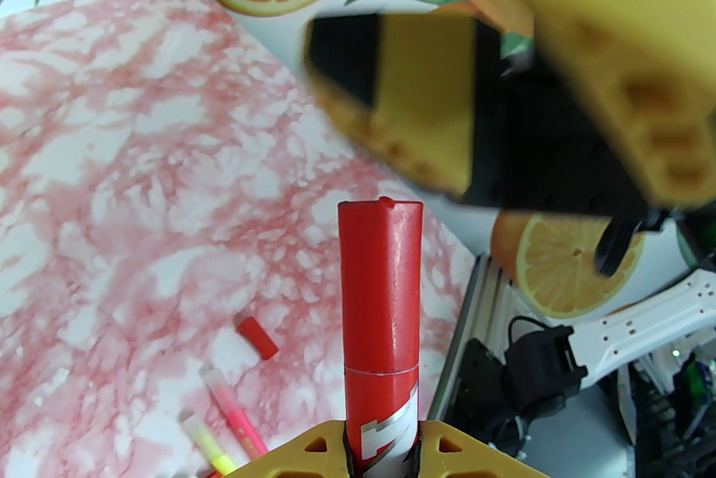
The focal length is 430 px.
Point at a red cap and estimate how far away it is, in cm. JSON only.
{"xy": [378, 233], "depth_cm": 7.3}
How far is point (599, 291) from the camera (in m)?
0.69
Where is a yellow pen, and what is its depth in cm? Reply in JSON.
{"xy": [195, 426], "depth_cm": 25.5}
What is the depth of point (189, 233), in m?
0.35
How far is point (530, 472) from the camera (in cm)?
6.5
